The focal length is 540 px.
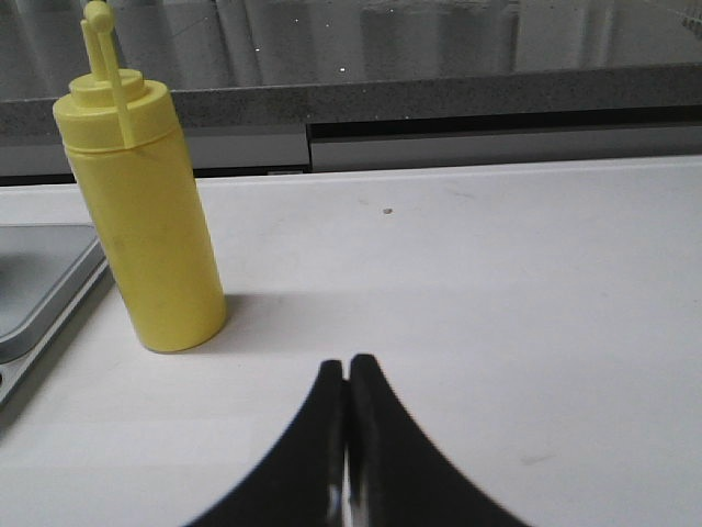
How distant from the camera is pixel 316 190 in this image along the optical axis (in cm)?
55.0

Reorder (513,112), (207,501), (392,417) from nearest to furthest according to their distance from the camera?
(392,417) → (207,501) → (513,112)

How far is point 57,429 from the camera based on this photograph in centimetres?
31.2

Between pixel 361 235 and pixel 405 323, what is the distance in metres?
0.123

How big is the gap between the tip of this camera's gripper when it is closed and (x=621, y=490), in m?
0.205

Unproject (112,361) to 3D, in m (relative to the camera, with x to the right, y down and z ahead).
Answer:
(-0.154, 0.073, 0.357)

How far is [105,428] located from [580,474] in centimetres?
25.5

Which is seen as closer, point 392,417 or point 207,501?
point 392,417

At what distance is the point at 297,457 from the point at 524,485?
8.85 inches

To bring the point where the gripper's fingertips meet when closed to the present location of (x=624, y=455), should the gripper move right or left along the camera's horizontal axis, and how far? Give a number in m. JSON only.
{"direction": "right", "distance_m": 0.135}

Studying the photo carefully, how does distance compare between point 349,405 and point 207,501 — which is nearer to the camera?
point 349,405

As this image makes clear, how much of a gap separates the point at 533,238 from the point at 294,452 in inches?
15.89

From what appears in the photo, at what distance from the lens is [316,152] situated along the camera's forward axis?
0.583 m

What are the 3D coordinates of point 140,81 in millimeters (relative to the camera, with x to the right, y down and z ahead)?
(-109, -90, 288)

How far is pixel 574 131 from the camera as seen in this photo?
55.7 cm

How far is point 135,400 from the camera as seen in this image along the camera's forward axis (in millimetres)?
327

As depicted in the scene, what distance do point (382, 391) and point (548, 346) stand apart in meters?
0.274

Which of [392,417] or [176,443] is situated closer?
[392,417]

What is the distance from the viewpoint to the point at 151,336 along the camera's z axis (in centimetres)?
35.1

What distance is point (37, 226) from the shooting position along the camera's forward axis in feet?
1.470

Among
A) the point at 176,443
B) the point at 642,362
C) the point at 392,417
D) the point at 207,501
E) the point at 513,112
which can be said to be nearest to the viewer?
the point at 392,417

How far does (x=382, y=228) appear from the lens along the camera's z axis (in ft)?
1.566

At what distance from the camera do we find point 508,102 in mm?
524

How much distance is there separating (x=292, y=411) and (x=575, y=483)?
151 mm

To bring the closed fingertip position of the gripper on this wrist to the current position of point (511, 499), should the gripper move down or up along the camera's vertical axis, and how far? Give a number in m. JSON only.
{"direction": "down", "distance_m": 0.085}

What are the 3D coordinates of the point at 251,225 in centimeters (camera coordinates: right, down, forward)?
(-8.9, -2.3, 50.0)

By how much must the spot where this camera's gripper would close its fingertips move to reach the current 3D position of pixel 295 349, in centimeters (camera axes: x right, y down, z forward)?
(-3.7, 3.3, 23.8)
